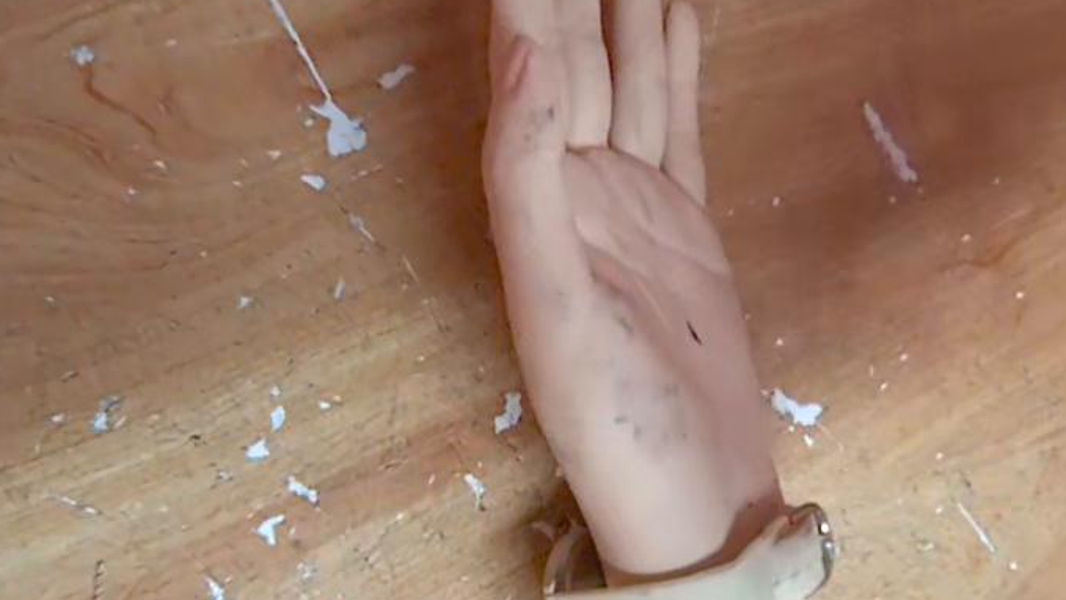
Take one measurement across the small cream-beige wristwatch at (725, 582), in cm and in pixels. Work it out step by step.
Real size ≈ 6.7 cm
Endpoints: (546, 598), (829, 573)
Size in pixels = √((829 - 546)² + (598 - 573)²) = 284 px
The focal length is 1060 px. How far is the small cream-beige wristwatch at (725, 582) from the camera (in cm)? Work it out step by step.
Distance from the camera = focal length × real size / size in pixels = 1060 × 6.7 / 284 = 25.0 cm
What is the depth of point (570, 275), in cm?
23.8
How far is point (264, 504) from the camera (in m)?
0.239
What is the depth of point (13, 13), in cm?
22.8
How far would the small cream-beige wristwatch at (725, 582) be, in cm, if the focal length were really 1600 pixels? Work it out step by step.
Distance from the camera = focal length × real size / size in pixels = 1600 × 6.7 / 284 = 37.7 cm
